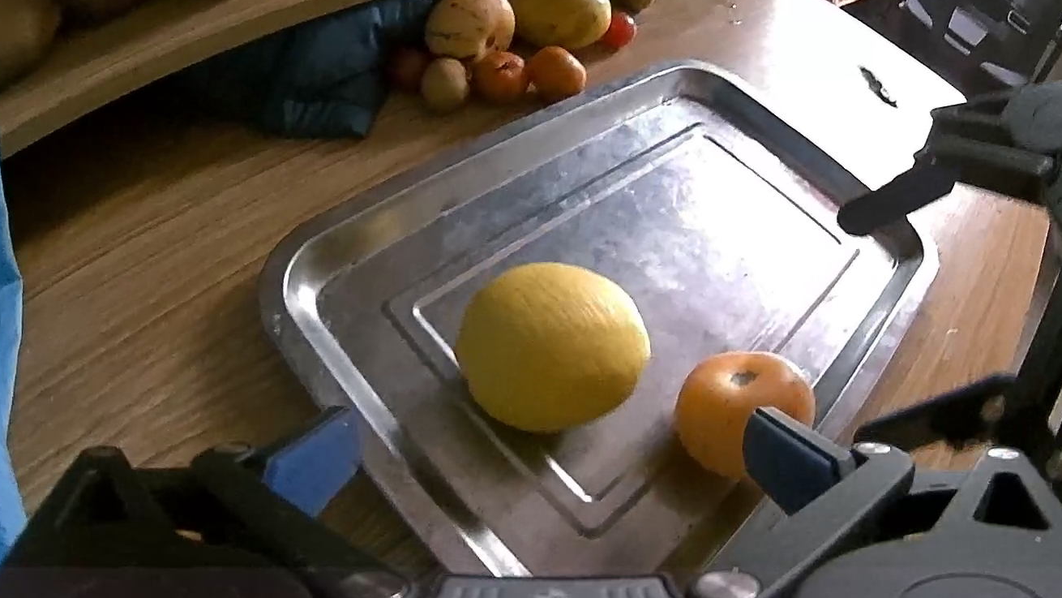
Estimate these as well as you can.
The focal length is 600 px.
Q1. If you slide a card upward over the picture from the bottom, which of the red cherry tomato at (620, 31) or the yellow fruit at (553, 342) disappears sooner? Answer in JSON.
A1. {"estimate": "the yellow fruit"}

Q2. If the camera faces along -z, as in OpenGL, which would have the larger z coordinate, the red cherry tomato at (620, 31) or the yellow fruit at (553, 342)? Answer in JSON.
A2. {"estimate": "the yellow fruit"}

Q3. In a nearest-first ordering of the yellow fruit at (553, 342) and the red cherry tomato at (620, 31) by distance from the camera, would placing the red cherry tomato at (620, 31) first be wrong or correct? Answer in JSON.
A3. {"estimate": "wrong"}

